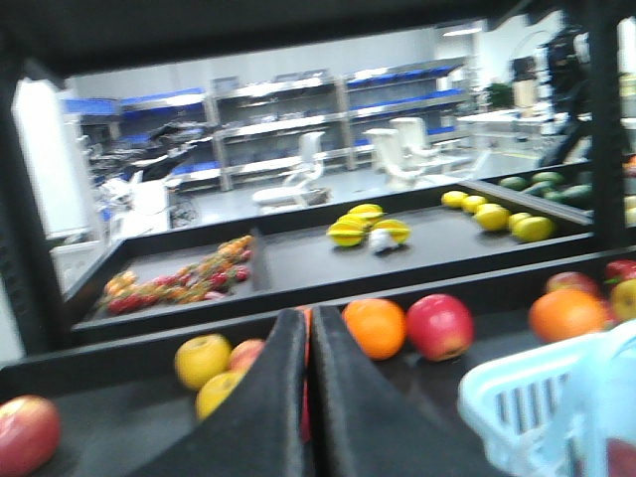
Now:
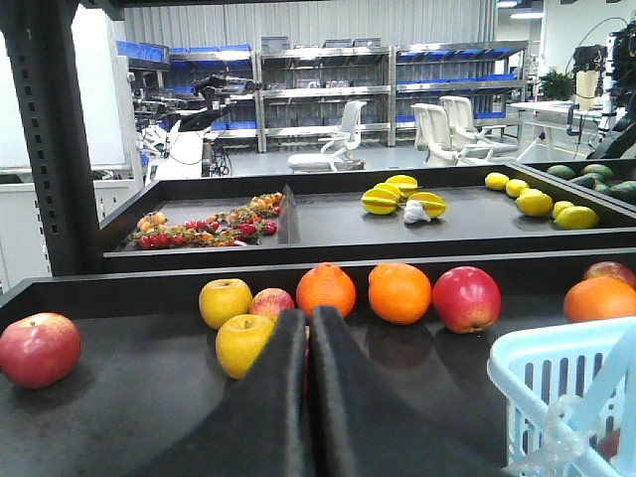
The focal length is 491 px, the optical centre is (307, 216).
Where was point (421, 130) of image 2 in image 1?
[378, 155]
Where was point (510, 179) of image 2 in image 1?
[466, 195]
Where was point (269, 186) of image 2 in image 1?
[238, 229]
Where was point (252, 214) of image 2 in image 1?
[223, 261]
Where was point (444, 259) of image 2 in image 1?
[414, 288]
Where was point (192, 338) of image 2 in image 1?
[173, 403]
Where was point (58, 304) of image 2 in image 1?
[32, 385]
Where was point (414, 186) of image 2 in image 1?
[378, 213]
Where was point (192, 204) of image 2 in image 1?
[160, 258]
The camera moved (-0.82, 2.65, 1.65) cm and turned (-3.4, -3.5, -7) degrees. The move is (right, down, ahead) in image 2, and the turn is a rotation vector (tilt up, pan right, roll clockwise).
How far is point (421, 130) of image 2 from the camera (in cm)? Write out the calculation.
Same point in image 1: (378, 155)
Lens distortion: small
With the camera's turn undone = (378, 155) rotated by (3.4, 3.5, 7) degrees = (419, 136)
Disparity in y = 136 − 130 = 6 px, too small to triangulate
Depth ≈ 319.0 cm
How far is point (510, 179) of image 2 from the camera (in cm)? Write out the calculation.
Same point in image 1: (466, 195)
Lens distortion: small
With the camera's turn undone = (466, 195) rotated by (3.4, 3.5, 7) degrees = (504, 187)
Disparity in y = 187 − 179 = 8 px, too small to triangulate
Depth ≈ 154.0 cm
